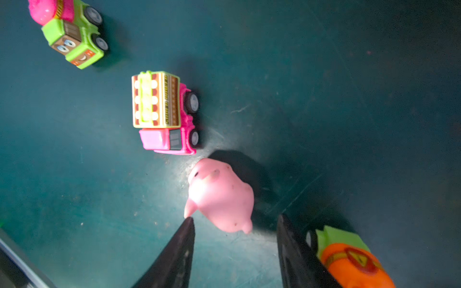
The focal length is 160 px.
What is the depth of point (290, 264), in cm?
8.0
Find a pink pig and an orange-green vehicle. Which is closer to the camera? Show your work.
Pink pig: at (221, 195), depth ≈ 8.9 cm
Orange-green vehicle: at (69, 19), depth ≈ 11.8 cm
Comparison: 8.9 < 11.8
Answer: pink pig
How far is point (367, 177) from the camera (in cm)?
9.2
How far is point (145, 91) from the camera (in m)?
0.091
